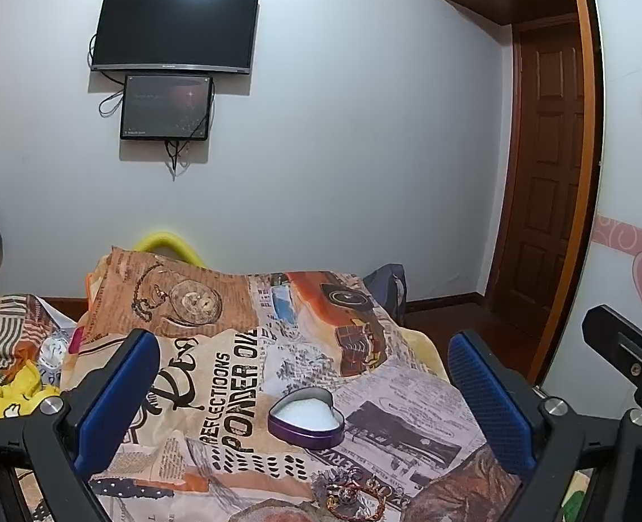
Operator: What's the camera's distance to the purple heart-shaped box near column 306, row 419?
Robot: about 44 centimeters
Operator: How far is the wall-mounted TV near column 176, row 29 from where the picture was taken?
Robot: about 114 centimeters
Operator: If you measured from the camera, how much farther would the printed bedspread near column 224, row 378 be than pixel column 110, row 399?
Robot: about 44 centimeters
Operator: Tell me the distance from the viewpoint to pixel column 165, row 282.
Robot: about 76 centimeters
Operator: what depth is pixel column 249, row 175 at
Robot: about 154 centimeters
Operator: Distance from the printed bedspread near column 224, row 378 to the wall-mounted TV near column 176, row 29?
Robot: about 140 centimeters
Operator: does pixel column 417, row 18 sit closer to the lens than pixel column 277, row 19 does
Robot: no
